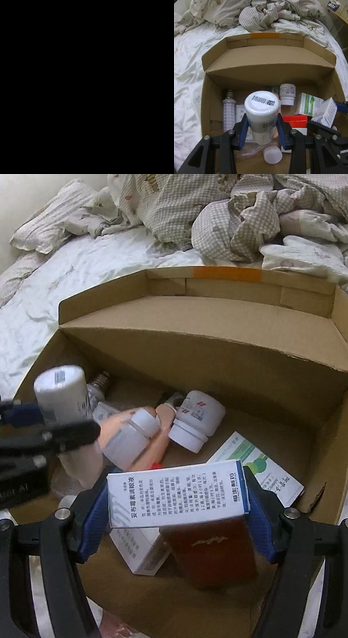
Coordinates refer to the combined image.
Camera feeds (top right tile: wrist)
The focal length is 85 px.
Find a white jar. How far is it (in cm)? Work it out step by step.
Location: (287, 95)
Opposite edges: (287, 105), (288, 83)
Apparent span = √((288 − 287)² + (105 − 83)²) = 22 px
Physical span ≈ 4.9 cm
Depth = focal length × physical span ÷ apparent span = 85 × 4.9 ÷ 22 = 18.9 cm
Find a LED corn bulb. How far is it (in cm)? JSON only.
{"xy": [229, 112], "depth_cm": 16.9}
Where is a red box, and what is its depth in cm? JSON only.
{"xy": [297, 121], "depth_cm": 15.6}
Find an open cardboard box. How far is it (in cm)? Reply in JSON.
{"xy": [289, 73], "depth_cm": 16.0}
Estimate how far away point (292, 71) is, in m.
0.154
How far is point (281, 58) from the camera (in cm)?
14.7
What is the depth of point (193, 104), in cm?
18.6
